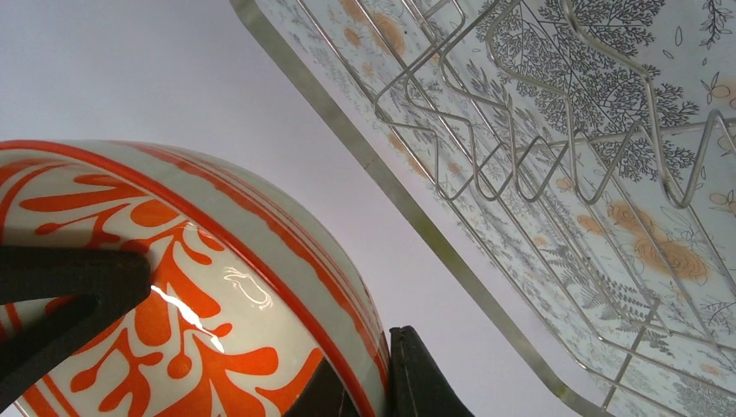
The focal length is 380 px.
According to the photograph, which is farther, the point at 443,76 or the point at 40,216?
the point at 443,76

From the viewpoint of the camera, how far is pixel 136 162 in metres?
0.066

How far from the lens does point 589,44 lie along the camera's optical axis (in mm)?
193

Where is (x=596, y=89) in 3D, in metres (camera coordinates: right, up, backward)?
(0.131, 0.068, -0.215)

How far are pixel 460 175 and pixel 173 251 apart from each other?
336 mm

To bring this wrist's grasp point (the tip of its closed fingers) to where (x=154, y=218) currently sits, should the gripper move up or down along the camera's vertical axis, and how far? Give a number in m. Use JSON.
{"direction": "up", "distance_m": 0.031}

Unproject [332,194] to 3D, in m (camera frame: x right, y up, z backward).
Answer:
(-0.046, 0.017, -0.468)

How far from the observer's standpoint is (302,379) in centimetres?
12.1

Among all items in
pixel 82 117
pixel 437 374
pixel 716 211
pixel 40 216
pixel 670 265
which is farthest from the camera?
pixel 82 117

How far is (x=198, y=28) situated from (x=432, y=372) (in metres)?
0.479

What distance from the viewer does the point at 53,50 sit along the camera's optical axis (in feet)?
1.250

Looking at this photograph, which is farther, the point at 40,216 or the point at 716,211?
the point at 716,211

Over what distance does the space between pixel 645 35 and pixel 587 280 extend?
267mm

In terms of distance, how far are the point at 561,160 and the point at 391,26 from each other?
17.2 centimetres

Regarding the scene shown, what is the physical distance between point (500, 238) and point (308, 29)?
32.8 cm

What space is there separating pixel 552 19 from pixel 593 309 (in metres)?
0.334

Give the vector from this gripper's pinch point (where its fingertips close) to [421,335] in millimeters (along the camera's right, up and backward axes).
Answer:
(67, -135, -401)

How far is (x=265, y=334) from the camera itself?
0.406 ft

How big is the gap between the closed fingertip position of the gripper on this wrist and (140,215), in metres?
0.078

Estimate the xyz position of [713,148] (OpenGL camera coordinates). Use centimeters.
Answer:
(17.7, 3.1, -19.2)

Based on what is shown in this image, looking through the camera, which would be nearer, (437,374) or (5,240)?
(437,374)

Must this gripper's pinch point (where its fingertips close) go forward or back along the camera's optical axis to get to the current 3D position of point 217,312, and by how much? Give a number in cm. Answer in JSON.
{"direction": "forward", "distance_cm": 3.0}

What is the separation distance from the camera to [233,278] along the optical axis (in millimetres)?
122

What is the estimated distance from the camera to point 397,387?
0.065 metres

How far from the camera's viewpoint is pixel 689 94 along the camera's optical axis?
0.595 ft

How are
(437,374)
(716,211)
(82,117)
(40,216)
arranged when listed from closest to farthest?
(437,374), (40,216), (716,211), (82,117)

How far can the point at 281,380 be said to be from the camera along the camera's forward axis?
0.405 ft
